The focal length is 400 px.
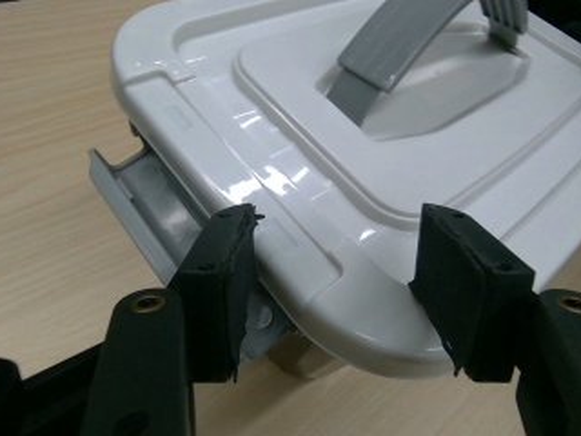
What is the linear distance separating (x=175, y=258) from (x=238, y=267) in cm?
6.0

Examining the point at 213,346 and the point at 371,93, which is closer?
the point at 213,346

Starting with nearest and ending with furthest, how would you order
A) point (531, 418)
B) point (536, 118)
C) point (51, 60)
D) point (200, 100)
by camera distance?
point (531, 418) → point (200, 100) → point (536, 118) → point (51, 60)

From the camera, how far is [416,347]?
0.305 ft

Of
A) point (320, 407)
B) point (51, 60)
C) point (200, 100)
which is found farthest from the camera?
point (51, 60)

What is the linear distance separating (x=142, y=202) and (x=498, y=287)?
0.427 ft

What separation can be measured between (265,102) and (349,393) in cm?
15.8

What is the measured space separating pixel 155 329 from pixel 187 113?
0.10 m

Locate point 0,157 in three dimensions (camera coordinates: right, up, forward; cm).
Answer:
(-19.6, 4.1, 27.2)

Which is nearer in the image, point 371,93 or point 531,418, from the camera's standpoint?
point 531,418

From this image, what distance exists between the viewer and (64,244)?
0.792 feet

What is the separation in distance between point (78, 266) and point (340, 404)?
169 mm

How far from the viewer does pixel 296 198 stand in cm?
13.0

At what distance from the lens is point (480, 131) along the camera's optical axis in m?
0.18

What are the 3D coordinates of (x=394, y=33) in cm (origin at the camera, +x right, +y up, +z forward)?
(4.6, 8.1, 17.1)

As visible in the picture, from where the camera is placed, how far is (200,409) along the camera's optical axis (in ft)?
0.65

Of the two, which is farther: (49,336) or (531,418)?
(49,336)

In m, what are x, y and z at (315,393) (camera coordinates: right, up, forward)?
(0.013, -0.095, 0.212)

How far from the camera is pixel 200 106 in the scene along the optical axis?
0.16 meters

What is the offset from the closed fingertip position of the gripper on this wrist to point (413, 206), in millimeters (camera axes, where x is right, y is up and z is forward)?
(31, 12, 31)

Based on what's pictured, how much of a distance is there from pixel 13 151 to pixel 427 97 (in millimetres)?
272

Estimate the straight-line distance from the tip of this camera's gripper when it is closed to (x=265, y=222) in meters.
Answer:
0.02

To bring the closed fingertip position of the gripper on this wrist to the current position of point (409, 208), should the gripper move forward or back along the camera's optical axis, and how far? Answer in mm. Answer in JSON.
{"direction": "forward", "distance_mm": 30}

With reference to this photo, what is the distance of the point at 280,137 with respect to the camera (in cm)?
16.6

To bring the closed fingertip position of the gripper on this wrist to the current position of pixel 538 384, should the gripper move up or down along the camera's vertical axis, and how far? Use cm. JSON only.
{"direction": "down", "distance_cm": 2.1}

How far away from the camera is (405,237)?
0.455 feet

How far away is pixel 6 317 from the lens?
0.21 m
